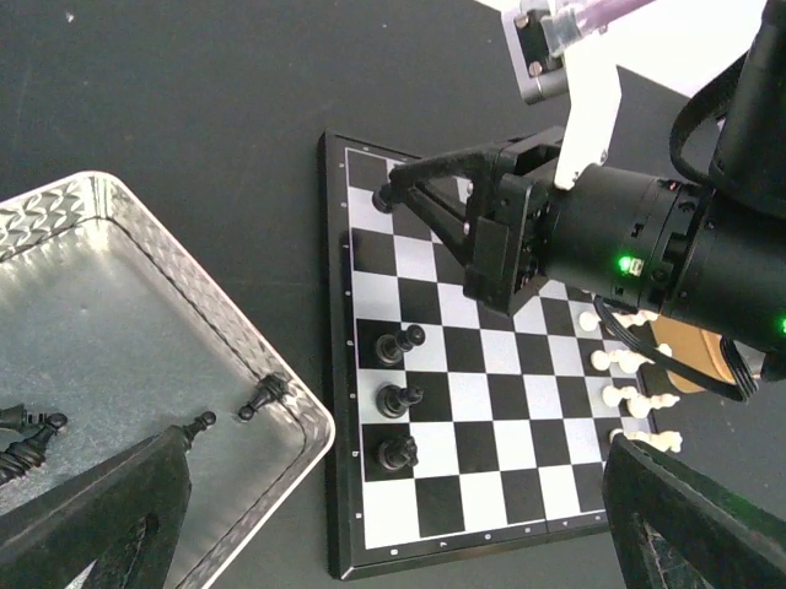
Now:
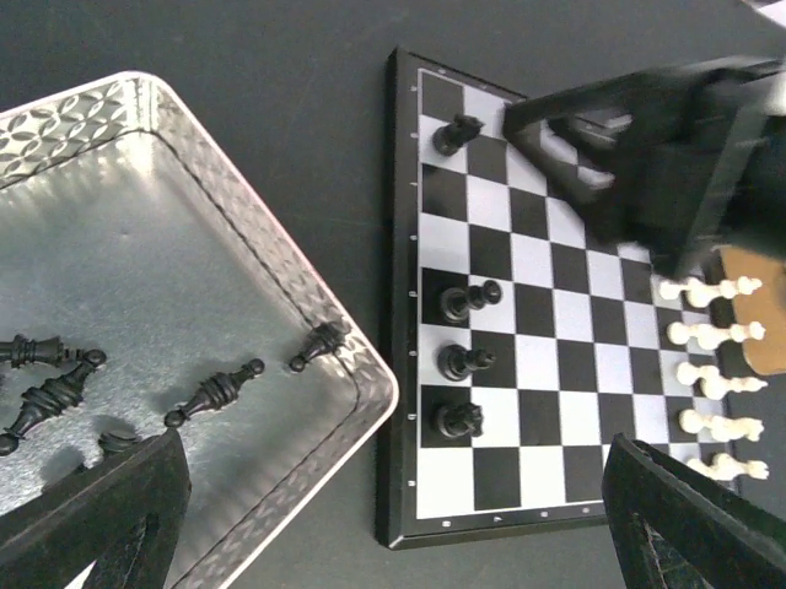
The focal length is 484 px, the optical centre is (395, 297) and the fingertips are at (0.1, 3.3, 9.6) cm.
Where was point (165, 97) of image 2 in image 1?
[117, 190]
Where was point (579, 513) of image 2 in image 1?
[522, 533]
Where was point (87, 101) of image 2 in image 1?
[49, 197]
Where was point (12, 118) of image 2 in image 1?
out of view
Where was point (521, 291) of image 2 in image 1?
[450, 333]
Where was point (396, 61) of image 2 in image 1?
[324, 143]
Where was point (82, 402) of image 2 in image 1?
[45, 463]
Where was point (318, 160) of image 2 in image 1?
[258, 231]
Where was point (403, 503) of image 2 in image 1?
[351, 535]
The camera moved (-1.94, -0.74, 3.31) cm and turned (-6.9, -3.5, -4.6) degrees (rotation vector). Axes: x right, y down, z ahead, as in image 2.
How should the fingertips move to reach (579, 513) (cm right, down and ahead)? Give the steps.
In image 1: (522, 533)
Lens distortion: small
Without the rotation = (522, 533) rotated by (6.9, 3.5, 4.6) degrees = (530, 478)
Shift in x = 530 - 579 = -49 px
Pixels from centre = 530 - 395 = 135 px
Depth = (focal length × move right - pixels from centre × move ahead) / shift = (484 × (-1.94) - 135 × 3.31) / (-49) = (-938.96 - 446.85) / (-49) = -1385.81 / (-49) = 28.3 cm
Right of the camera ≈ 10.9 cm
Down from the camera ≈ 12.8 cm
From the fingertips = (right, down, depth) - fingertips = (10.9, 12.8, 28.3) - (0.1, 3.3, 9.6) = (10.8, 9.5, 18.7) cm
Between the fingers? no
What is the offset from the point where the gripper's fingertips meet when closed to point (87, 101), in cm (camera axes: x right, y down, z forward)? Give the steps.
In image 1: (49, 197)
Lens distortion: small, but the parallax is too slight for a reliable depth
Depth by eye ≈ 18.1 cm
Right of the camera ≈ -11.7 cm
Down from the camera ≈ -7.5 cm
From the fingertips = (right, down, depth) - fingertips = (-11.7, -7.5, 18.1) - (0.1, 3.3, 9.6) = (-11.8, -10.8, 8.5) cm
Between the fingers? no
